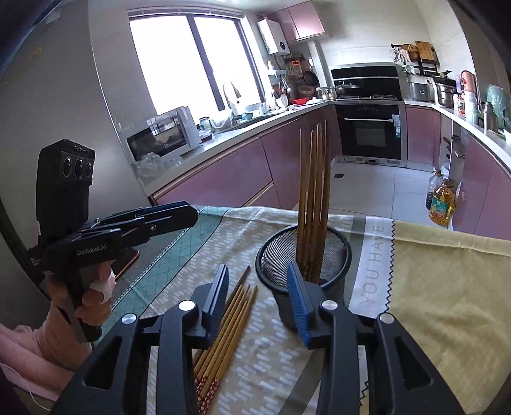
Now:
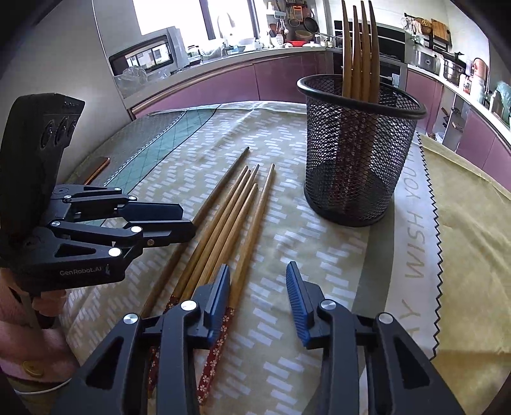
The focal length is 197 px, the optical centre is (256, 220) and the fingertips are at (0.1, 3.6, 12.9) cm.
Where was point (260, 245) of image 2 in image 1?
[245, 345]
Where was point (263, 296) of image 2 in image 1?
[244, 375]
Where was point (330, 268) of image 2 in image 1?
[286, 362]
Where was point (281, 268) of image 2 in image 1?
[256, 360]
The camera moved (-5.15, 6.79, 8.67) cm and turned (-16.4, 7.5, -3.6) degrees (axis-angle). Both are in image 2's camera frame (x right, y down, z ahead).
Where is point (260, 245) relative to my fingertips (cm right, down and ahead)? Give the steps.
Match in image 1: (245, 345)
Lens distortion: large, but it has little effect on this depth
Without the rotation = (245, 345) rotated by (16.4, -7.5, 3.6) degrees = (216, 276)
Parallax in x = 216 - 260 = -44 px
Pixels from centre = 216 - 256 = -40 px
Depth = (focal length · move right - pixels from centre · move ahead) / parallax = (197 · (-5.15) - (-40) · 8.67) / (-44) = (-1014.55 - (-346.8)) / (-44) = -667.75 / (-44) = 15.2 cm
Right of the camera = (x - centre x) · depth / focal length = (260 - 256) · 15.2 / 197 = 0.3 cm
Down from the camera = (y - centre y) · depth / focal length = (245 - 220) · 15.2 / 197 = 1.9 cm
Offset = (right, down, depth) - fingertips = (0.3, 1.9, 15.2) - (0.1, 3.6, 12.9) = (0.2, -1.7, 2.3) cm
Between the fingers? no
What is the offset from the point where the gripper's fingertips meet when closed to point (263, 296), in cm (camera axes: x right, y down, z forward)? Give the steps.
Match in image 1: (244, 375)
Lens distortion: too large to triangulate
Depth ≈ 12.0 cm
Right of the camera ≈ 0.4 cm
Down from the camera ≈ 4.8 cm
Offset = (right, down, depth) - fingertips = (0.4, 4.8, 12.0) - (0.1, 3.6, 12.9) = (0.3, 1.2, -0.9) cm
Between the fingers? yes
